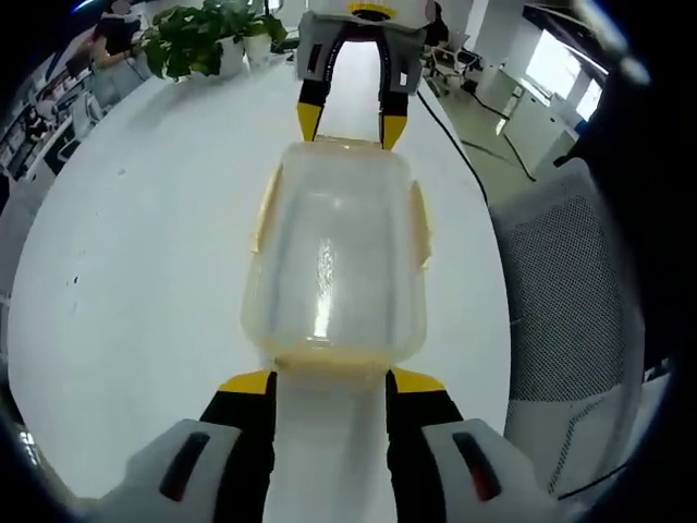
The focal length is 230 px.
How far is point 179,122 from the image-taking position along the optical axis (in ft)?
1.02

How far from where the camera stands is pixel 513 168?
169.3 cm

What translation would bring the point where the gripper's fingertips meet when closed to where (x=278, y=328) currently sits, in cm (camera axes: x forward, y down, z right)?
(5.8, 0.3, -5.1)

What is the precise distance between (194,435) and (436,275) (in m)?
0.23

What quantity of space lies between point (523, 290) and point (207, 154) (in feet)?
1.57

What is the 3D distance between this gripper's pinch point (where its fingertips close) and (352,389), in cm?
7.3

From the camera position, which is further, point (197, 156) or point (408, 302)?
point (197, 156)

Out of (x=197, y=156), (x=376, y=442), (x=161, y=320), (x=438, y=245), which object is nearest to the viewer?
(x=376, y=442)

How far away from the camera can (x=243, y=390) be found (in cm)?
8.0

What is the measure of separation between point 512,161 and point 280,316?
104.14 inches

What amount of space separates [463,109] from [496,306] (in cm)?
302.1

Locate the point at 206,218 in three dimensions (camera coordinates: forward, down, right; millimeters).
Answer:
(225, -51, -153)

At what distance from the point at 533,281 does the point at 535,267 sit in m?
0.02

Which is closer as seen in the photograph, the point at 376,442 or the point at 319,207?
the point at 376,442

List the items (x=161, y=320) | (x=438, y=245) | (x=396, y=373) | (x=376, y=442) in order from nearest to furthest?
(x=396, y=373), (x=376, y=442), (x=161, y=320), (x=438, y=245)

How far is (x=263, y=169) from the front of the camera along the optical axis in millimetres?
261

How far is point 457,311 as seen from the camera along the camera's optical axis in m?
0.21

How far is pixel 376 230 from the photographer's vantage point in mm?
238

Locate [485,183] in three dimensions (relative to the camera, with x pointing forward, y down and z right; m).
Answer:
(1.501, -0.639, 1.138)

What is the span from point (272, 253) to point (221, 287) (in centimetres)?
6.0

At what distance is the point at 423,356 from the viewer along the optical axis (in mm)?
189

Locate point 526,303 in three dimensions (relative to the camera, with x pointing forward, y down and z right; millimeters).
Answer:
(224, 51, 238)

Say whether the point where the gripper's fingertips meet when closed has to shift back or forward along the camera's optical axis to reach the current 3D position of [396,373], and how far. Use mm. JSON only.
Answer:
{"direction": "back", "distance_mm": 21}

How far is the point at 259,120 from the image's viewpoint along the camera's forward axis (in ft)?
1.02

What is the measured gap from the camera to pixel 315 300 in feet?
0.64

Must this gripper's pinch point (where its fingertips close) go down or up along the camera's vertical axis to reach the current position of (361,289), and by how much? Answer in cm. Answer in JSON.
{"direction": "up", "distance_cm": 2.8}

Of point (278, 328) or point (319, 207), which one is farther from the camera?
point (319, 207)
